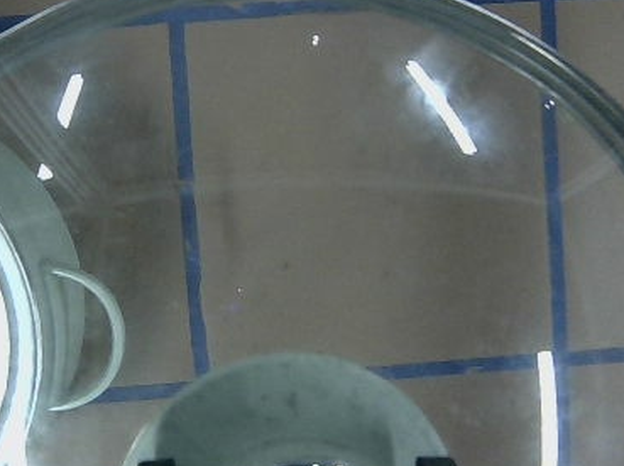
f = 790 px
1. Quick one: depth of the point at (181, 340) in centimetres?
about 50.1 centimeters
2. Could you estimate how far the point at (518, 346) is from the camera in centimetres?
about 53.3 centimeters
3. Quick one: depth of the point at (124, 274) in centimetres?
about 49.2 centimeters
4. depth check: the point at (2, 171) vs the point at (176, 404), which is farther
the point at (2, 171)
5. the point at (215, 377) or the point at (197, 195) nearer to camera
the point at (215, 377)
